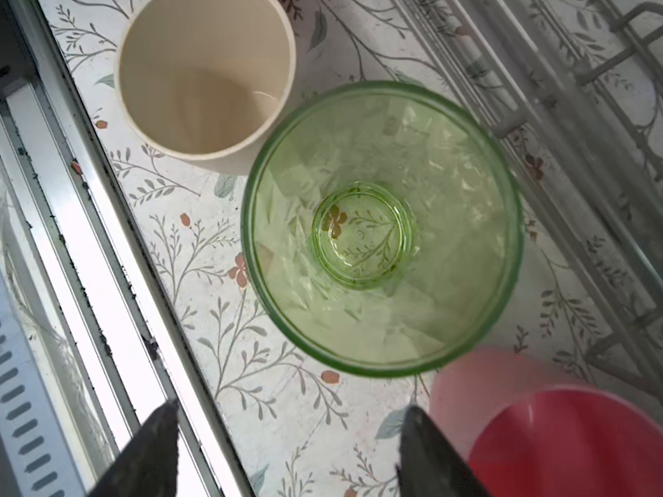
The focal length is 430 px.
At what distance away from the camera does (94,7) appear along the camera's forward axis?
0.895 ft

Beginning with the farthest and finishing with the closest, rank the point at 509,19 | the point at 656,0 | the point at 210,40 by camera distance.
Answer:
the point at 656,0 > the point at 210,40 > the point at 509,19

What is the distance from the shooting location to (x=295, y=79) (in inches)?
6.57

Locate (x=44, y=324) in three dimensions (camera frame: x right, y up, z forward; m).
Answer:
(-0.190, -0.046, 0.273)

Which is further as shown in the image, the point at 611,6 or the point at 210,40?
the point at 611,6

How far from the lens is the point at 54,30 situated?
0.274 metres

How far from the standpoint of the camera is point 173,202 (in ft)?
0.890

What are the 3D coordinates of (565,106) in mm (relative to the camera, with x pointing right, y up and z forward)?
(60, 35, 114)

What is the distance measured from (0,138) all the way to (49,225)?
7.1cm

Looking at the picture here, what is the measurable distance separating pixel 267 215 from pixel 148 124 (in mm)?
81

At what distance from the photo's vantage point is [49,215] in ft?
0.926

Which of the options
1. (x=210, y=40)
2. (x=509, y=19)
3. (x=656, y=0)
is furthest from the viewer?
(x=656, y=0)

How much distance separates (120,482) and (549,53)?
127mm

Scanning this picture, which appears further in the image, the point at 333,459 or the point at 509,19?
the point at 333,459

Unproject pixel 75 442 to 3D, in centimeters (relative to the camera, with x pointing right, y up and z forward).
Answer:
(-16.2, -11.3, 27.3)

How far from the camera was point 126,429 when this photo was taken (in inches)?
10.79

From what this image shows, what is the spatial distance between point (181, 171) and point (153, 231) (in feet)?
0.135

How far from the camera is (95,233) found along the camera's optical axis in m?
0.275

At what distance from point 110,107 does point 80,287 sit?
117 mm

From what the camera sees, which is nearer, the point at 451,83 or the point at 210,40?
the point at 210,40

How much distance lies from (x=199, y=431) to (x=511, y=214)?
0.227m

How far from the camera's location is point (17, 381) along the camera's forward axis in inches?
10.79

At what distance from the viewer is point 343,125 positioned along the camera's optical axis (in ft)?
0.510
